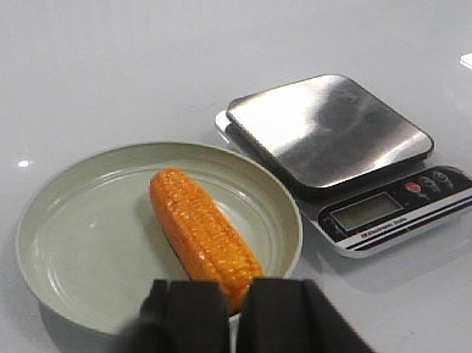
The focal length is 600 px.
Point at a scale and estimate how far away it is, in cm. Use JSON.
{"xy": [345, 153], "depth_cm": 47.9}
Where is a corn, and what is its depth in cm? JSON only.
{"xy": [212, 251], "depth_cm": 37.7}
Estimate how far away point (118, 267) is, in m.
0.414
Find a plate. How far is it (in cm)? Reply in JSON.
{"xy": [93, 248], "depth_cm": 42.6}
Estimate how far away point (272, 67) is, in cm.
67.0
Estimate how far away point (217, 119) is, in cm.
53.7
